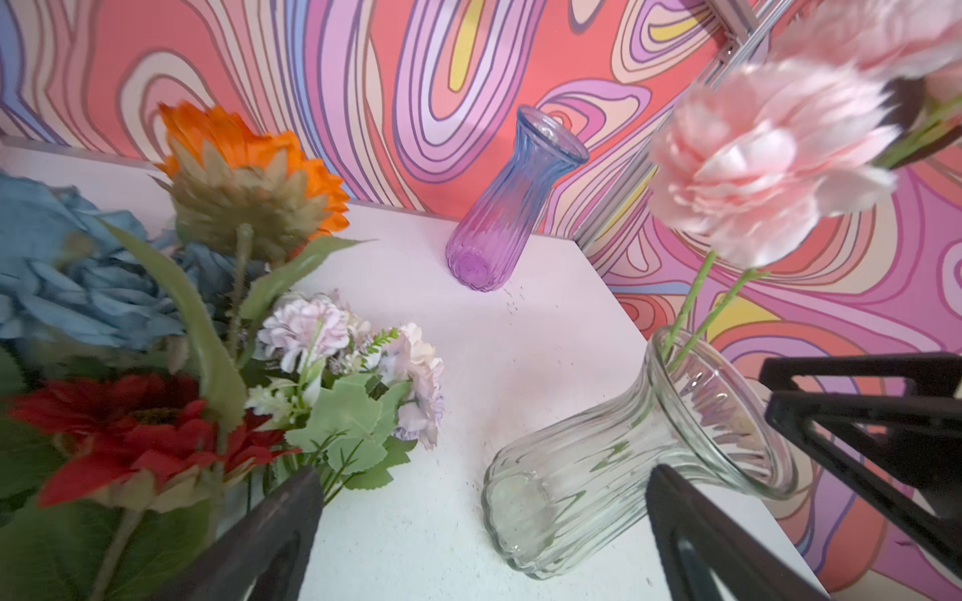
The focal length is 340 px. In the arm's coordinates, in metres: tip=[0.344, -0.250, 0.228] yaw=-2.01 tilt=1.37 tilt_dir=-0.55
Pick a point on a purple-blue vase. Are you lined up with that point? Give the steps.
Purple-blue vase: at (515, 197)
Going straight down, the gripper lands: below the image
Gap right in the image: about 0.078 m
Gap up in the image: about 0.356 m
Image right, in the arm's axes = (cos(yaw), sin(yaw)) = (cos(-2.01), sin(-2.01)) = (-0.425, -0.905)
Image up, in the arm's axes = (-sin(yaw), cos(yaw)) = (0.905, -0.425)
Move = gap right * image right + gap up * image up = 0.078 * (-0.425, -0.905) + 0.356 * (0.905, -0.425) = (0.289, -0.222) m
Target = tip + move = (0.344, -0.250) + (0.289, -0.222) = (0.633, -0.472) m
Distance to move = sqrt(0.289^2 + (-0.222)^2) = 0.364 m
Lined up (within 0.02 m)? 0.364 >= 0.02, so no
